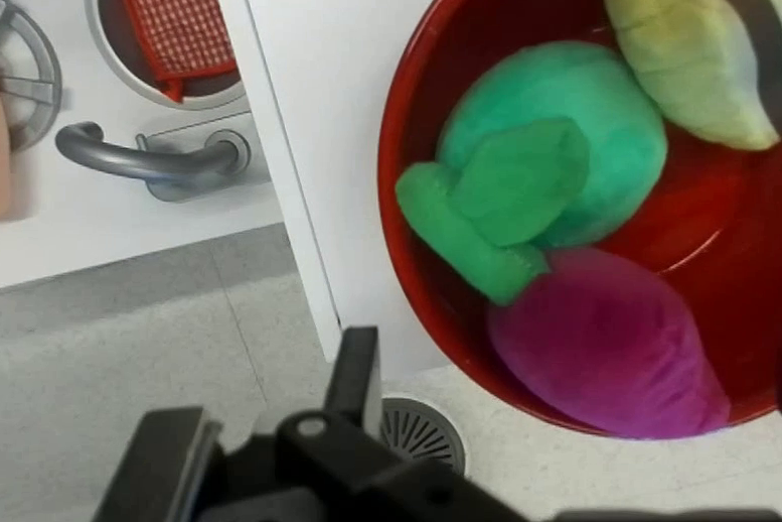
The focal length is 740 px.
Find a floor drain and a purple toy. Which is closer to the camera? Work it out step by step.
Floor drain: pixel (418, 433), depth ≈ 120.3 cm
Purple toy: pixel (597, 343), depth ≈ 18.9 cm
Depths: 18.9 < 120.3
Answer: purple toy
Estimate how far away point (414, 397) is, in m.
1.195
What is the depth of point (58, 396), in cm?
116.9
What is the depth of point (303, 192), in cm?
26.2
